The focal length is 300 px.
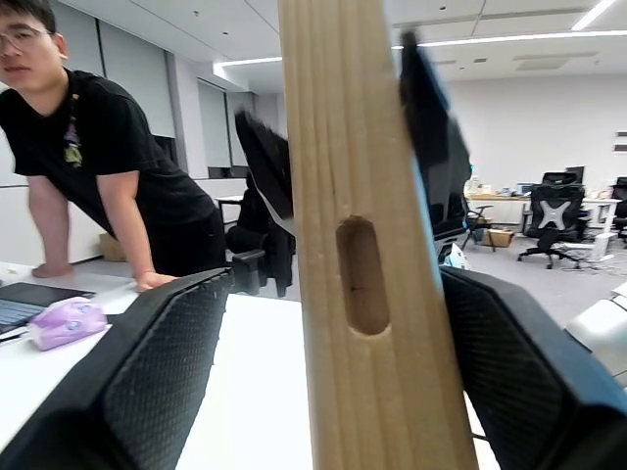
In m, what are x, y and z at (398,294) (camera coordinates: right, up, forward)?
(0.018, -0.010, 0.073)

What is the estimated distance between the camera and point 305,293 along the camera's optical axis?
0.080m

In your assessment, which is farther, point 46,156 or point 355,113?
point 46,156

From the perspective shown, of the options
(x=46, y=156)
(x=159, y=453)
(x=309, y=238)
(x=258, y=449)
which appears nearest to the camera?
(x=159, y=453)

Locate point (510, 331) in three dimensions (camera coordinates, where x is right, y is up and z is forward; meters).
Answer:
(0.039, -0.016, 0.062)

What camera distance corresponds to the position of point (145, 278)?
87.7 centimetres

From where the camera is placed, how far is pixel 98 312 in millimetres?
676

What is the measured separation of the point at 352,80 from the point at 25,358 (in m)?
0.815

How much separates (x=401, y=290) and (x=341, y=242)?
0.020 meters

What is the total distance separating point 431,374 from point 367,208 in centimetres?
4.4

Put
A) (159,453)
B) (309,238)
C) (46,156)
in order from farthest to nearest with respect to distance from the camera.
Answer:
1. (46,156)
2. (309,238)
3. (159,453)

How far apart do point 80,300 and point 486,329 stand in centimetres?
83.5

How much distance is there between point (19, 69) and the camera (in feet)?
2.182

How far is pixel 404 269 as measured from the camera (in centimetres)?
7.4

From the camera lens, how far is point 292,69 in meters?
0.098

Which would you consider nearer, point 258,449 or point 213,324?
point 213,324

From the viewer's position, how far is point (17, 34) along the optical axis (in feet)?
2.062

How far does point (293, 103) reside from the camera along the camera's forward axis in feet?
0.311

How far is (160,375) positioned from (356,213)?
0.190 ft

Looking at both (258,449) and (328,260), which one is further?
(258,449)

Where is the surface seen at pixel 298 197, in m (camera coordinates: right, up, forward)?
(-0.008, 0.017, 0.087)

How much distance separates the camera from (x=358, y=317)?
3.04 inches

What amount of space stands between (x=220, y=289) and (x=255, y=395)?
1.507ft
